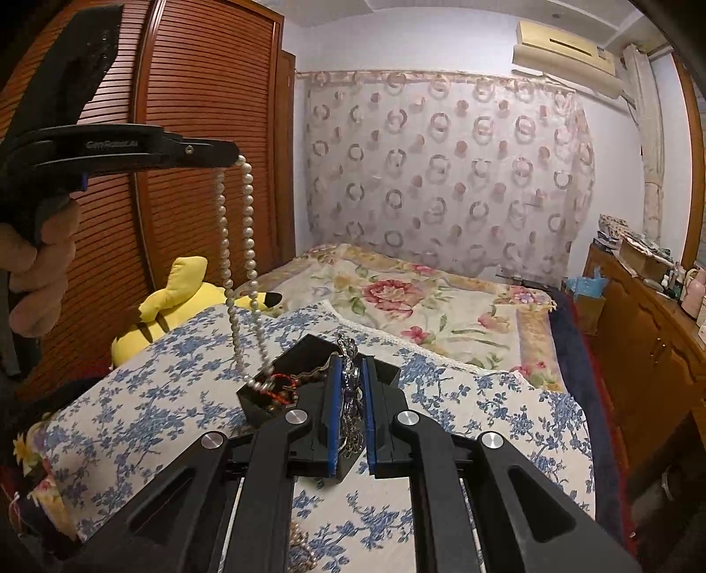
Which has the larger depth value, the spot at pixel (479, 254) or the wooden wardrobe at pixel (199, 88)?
The spot at pixel (479, 254).

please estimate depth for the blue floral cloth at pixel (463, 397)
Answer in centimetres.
31.6 cm.

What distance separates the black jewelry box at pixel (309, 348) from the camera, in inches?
13.5 in.

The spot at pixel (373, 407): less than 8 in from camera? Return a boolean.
True

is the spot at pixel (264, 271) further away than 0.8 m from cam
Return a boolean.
True

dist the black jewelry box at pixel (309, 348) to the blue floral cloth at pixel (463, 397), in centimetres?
21.1 cm.

